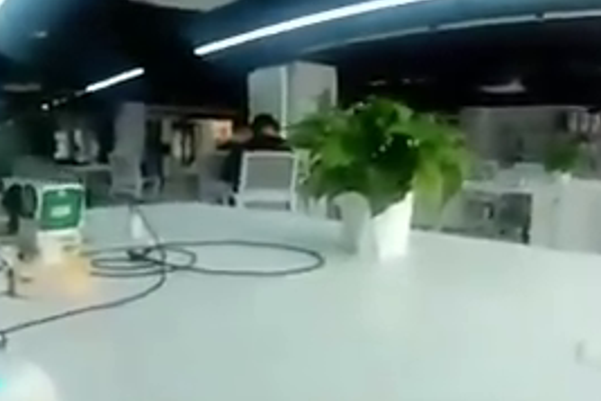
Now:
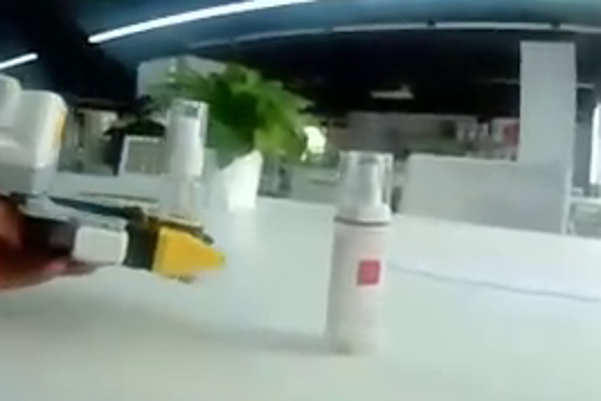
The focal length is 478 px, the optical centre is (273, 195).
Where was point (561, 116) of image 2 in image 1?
out of view
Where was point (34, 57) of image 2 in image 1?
[141, 72]
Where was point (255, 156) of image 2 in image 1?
[408, 198]
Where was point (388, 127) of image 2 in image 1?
[501, 122]
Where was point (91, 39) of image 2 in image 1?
[197, 51]
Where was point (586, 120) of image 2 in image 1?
out of view
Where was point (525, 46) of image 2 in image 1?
out of view
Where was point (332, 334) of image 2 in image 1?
out of view
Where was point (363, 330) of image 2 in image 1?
out of view
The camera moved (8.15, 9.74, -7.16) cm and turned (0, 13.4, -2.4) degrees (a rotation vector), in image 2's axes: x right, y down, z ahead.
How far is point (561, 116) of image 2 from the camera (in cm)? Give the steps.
In image 1: out of view, so can't triangulate
Depth by eye: about 408.5 cm
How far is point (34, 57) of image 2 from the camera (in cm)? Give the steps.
In image 1: (141, 72)
Lens distortion: too large to triangulate
Depth by eye: about 459.3 cm
